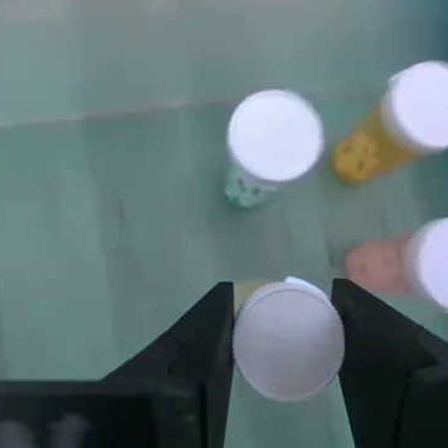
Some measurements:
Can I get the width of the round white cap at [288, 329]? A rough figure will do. Something like 2 centimetres.
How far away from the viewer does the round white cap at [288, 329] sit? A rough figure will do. The depth is 8 centimetres.
